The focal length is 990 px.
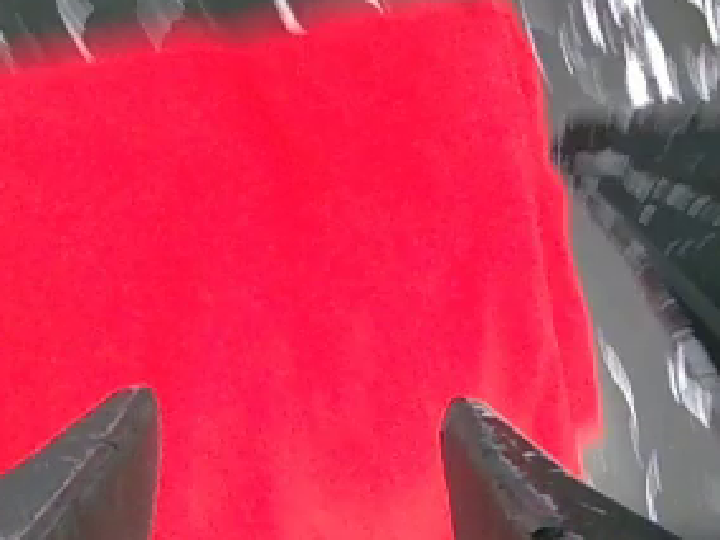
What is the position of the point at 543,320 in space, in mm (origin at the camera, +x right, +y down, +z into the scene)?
(68, 19, 373)

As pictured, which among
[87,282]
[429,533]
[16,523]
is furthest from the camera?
[429,533]

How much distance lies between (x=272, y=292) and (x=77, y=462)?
219 millimetres

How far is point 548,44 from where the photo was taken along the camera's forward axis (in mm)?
413

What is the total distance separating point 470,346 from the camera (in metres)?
0.36

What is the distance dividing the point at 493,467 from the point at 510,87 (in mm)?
269

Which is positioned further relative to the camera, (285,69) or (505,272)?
(505,272)

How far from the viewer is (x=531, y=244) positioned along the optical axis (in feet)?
1.21

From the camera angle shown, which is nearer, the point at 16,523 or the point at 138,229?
the point at 16,523

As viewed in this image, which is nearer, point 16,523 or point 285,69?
point 16,523

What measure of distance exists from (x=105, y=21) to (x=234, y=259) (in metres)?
0.10

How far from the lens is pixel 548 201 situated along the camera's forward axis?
401mm

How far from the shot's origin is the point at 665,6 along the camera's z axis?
438 millimetres

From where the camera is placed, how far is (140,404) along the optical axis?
13.6 centimetres

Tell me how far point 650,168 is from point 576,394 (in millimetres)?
255

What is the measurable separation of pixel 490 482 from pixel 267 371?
220 mm

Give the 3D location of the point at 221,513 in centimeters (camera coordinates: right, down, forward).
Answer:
(-4.6, 8.1, 32.5)

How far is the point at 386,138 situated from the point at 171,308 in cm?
9.4

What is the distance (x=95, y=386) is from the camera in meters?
0.31

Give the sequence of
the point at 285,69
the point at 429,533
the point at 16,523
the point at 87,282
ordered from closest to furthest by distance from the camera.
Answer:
the point at 16,523
the point at 87,282
the point at 285,69
the point at 429,533

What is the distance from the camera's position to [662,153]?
15.7cm

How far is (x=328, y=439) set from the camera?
1.109 feet

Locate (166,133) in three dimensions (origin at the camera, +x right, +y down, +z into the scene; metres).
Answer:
(-0.062, -0.044, 0.315)
